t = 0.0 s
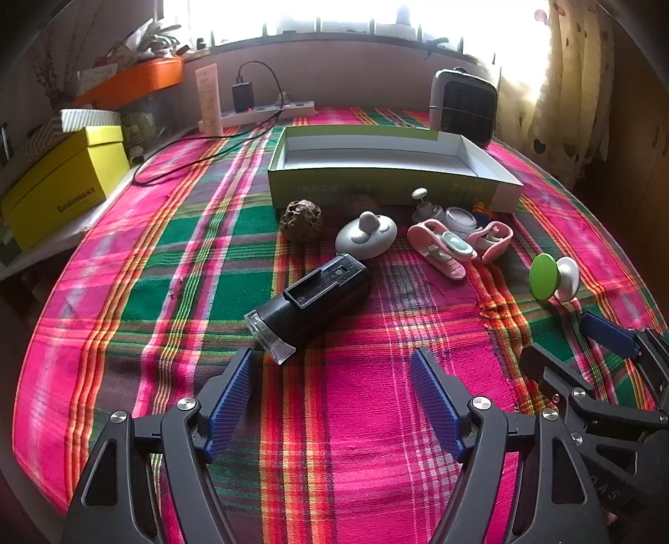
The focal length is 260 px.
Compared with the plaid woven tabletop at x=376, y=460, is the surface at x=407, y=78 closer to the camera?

No.

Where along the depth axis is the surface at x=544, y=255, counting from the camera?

134 millimetres.

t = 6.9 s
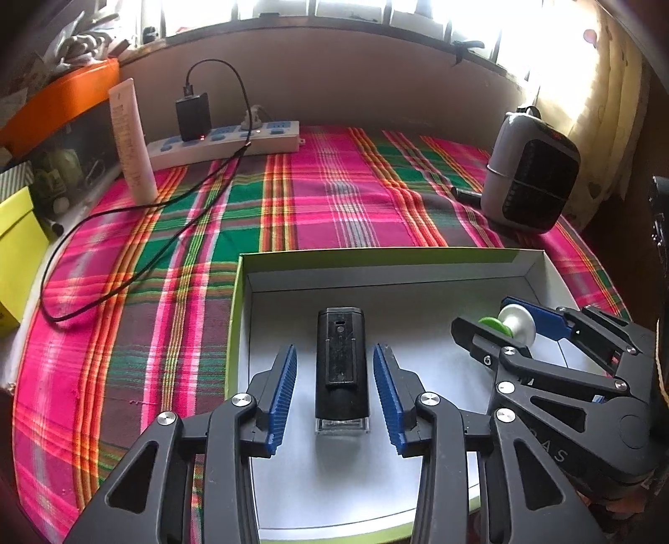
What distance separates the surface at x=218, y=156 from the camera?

287 millimetres.

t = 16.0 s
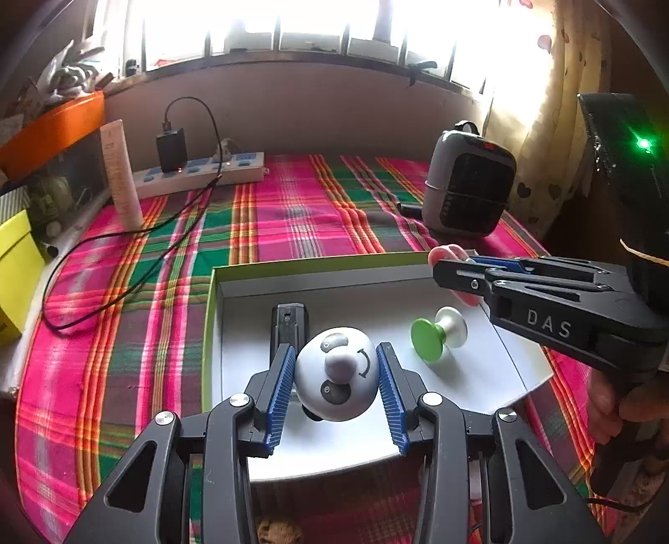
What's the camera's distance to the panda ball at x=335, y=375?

101 millimetres.

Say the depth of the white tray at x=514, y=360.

183 millimetres.

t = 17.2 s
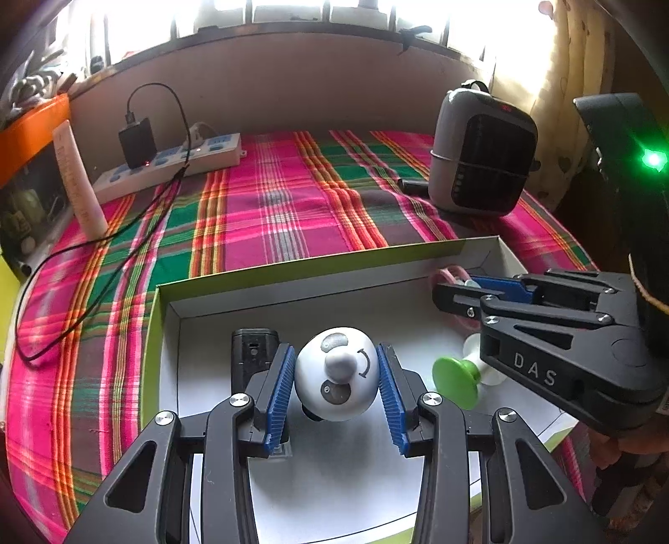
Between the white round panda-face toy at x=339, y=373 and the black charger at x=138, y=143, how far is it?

381 millimetres.

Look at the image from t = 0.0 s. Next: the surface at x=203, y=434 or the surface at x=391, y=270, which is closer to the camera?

The surface at x=203, y=434.

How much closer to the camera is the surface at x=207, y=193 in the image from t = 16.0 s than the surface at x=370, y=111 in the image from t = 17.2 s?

109 millimetres.

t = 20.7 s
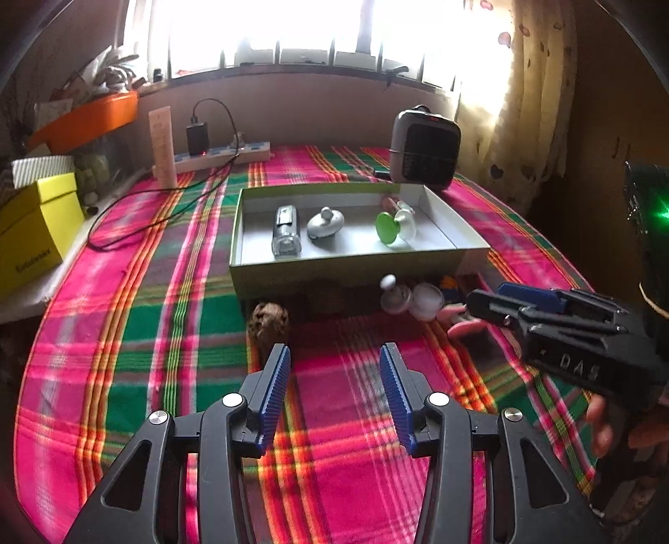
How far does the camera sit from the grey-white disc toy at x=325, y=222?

251 millimetres.

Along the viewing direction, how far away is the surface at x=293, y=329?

182 millimetres.

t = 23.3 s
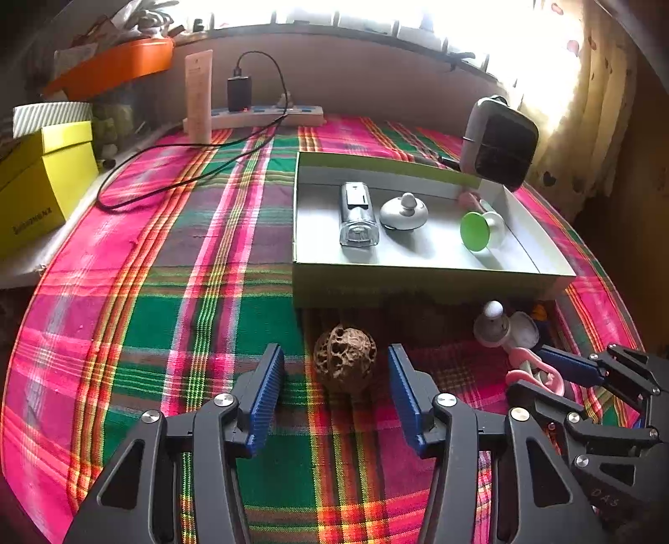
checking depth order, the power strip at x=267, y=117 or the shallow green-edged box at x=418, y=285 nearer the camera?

The shallow green-edged box.

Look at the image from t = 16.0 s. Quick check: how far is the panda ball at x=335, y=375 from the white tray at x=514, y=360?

184 millimetres.

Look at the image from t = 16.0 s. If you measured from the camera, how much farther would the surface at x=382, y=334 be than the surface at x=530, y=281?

103 millimetres.

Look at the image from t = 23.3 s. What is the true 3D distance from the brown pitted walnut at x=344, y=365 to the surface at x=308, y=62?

599 millimetres.

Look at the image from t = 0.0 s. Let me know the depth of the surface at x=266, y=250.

174 millimetres.

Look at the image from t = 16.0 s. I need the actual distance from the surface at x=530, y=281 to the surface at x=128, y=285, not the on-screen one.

312 millimetres.

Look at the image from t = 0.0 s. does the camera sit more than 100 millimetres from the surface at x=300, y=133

Yes.

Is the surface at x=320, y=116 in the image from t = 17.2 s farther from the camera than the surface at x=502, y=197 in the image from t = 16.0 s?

Yes.

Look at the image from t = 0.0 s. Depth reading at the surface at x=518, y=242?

186 millimetres.

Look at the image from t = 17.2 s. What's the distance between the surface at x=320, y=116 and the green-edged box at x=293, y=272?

413 millimetres.

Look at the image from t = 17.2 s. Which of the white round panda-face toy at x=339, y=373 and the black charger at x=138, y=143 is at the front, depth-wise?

The white round panda-face toy.

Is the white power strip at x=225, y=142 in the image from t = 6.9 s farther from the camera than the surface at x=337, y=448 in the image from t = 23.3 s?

Yes.

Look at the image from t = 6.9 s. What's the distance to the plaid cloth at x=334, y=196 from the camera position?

240 millimetres.

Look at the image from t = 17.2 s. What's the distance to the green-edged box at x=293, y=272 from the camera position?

145 millimetres.

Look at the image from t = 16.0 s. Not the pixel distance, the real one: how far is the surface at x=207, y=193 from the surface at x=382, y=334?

306 millimetres.

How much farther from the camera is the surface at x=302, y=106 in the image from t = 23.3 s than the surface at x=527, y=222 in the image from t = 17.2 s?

130 millimetres.

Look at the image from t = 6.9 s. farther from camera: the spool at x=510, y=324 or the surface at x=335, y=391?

The spool at x=510, y=324.

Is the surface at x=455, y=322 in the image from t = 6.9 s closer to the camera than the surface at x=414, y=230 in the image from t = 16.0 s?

Yes.

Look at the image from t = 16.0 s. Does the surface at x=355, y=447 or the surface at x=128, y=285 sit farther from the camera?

The surface at x=128, y=285.

